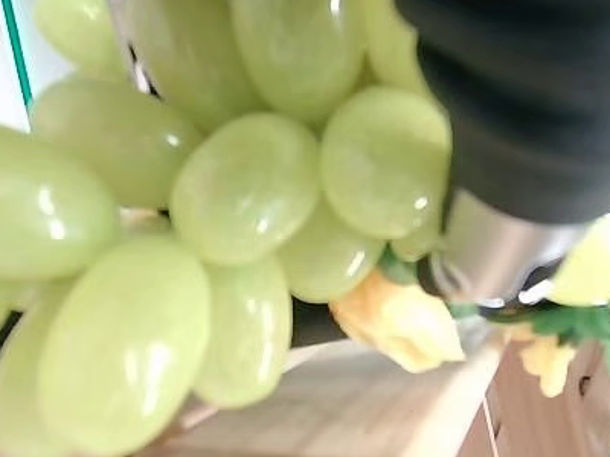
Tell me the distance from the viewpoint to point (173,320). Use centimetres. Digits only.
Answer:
7.6
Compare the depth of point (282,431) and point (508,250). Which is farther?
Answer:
point (282,431)
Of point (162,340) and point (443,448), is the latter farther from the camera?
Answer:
yes
